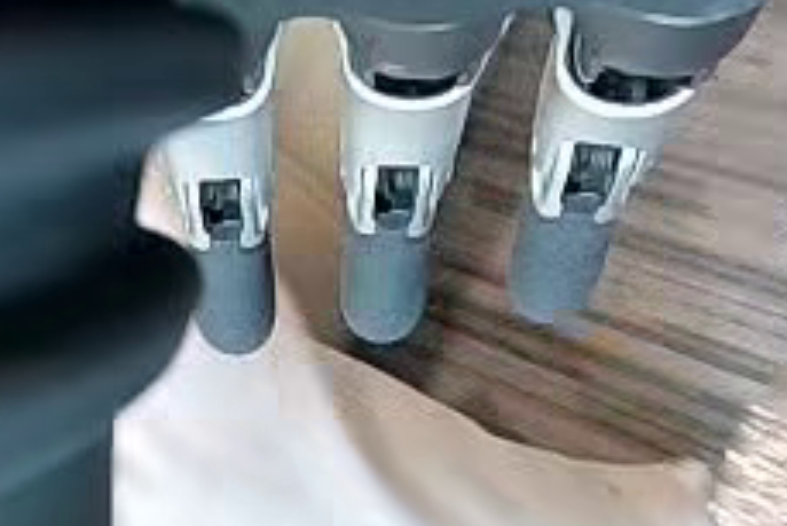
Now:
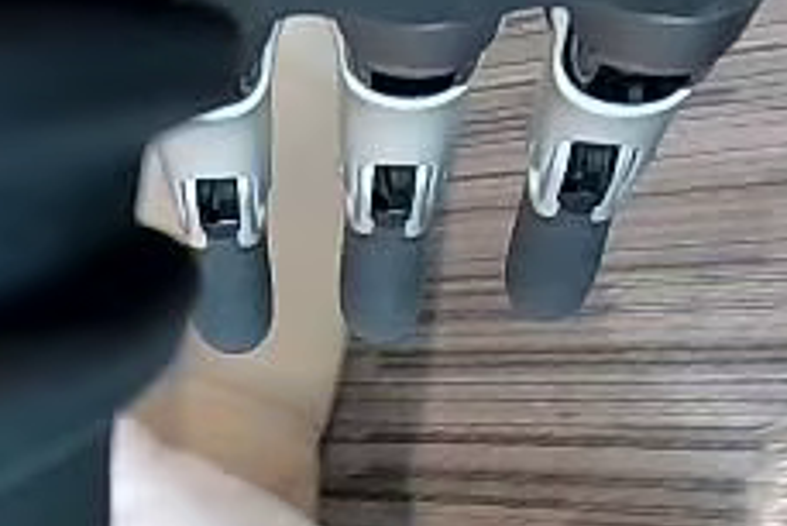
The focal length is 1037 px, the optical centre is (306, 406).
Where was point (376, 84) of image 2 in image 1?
on the gripper
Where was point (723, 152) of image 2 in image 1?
out of view
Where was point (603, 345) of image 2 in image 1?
[676, 248]
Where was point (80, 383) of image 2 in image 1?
on the gripper
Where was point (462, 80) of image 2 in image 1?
on the gripper
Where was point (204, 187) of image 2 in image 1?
on the gripper
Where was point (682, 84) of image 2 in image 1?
on the gripper
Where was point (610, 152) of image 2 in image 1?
on the gripper
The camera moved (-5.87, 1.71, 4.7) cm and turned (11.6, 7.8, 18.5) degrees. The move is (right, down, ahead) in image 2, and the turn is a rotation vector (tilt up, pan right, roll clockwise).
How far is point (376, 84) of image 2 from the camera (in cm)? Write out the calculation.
In image 1: it moves with the camera, so can't triangulate
Depth: about 13.7 cm
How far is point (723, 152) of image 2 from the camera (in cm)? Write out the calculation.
In image 1: out of view, so can't triangulate
Depth: about 59.4 cm
